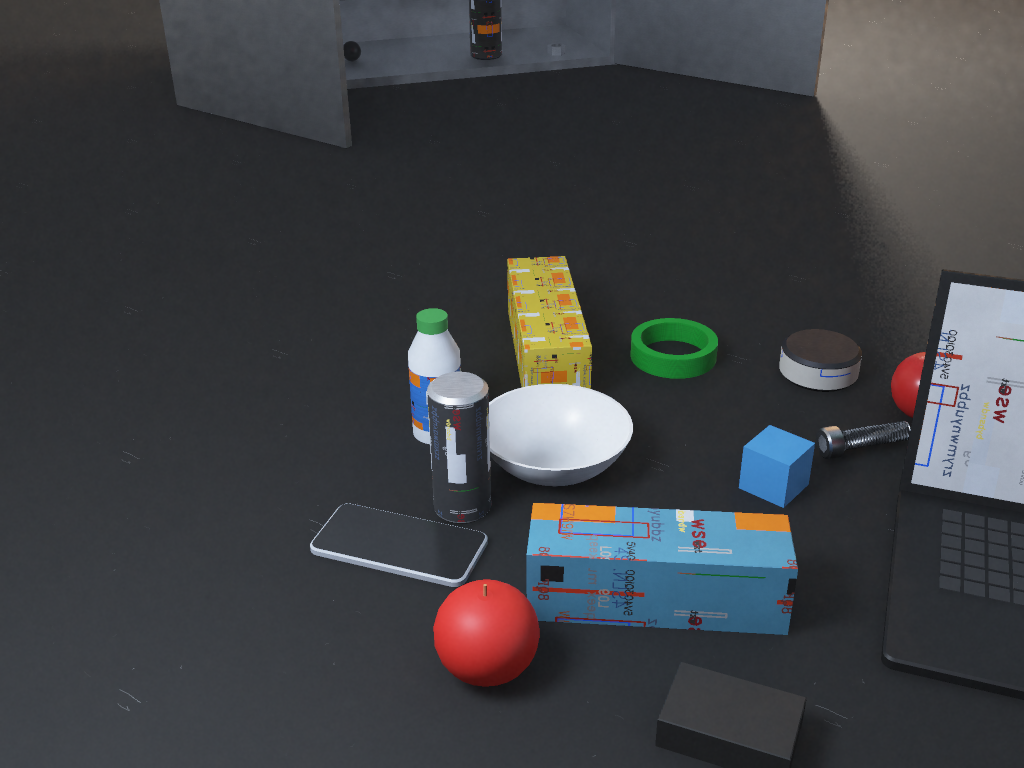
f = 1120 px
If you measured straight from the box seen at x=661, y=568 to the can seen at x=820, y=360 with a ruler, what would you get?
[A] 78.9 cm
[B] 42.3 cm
[B]
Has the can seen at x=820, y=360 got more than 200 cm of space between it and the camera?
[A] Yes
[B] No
[B]
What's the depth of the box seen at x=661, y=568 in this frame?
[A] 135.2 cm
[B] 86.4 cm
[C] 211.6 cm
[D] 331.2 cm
[B]
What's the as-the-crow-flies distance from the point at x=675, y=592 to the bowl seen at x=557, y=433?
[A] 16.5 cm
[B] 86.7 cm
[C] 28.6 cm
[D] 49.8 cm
[C]
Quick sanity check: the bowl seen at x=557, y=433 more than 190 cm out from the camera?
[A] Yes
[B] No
[B]
